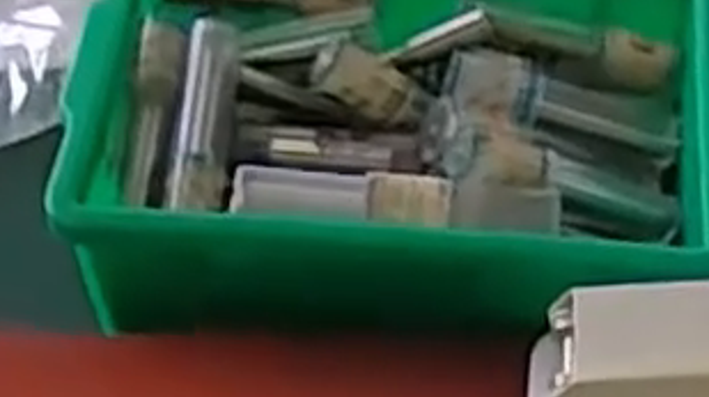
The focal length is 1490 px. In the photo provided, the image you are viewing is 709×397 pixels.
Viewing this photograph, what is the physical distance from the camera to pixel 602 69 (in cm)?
35.9

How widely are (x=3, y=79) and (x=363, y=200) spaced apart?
12.7 centimetres

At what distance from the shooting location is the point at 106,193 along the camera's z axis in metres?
0.333

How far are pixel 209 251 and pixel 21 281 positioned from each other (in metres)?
0.069

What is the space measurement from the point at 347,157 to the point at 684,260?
0.276ft

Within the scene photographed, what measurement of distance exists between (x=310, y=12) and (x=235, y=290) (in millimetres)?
73

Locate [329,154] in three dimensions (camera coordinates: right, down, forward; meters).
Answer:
(-0.006, -0.010, 0.345)

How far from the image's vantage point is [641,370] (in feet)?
0.910

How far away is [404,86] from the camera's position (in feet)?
1.141

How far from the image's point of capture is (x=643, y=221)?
1.124ft

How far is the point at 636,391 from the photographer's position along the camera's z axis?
28.0 cm

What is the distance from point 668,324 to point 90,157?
0.130 m

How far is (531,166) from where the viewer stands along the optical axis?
32.4cm

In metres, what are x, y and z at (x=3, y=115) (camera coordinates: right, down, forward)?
(-0.090, -0.021, 0.393)

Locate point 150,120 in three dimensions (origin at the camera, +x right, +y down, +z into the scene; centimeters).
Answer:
(-4.6, -1.8, 34.5)

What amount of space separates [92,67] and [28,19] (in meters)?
0.081

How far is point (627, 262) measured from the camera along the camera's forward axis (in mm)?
307

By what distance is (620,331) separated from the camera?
0.929 ft
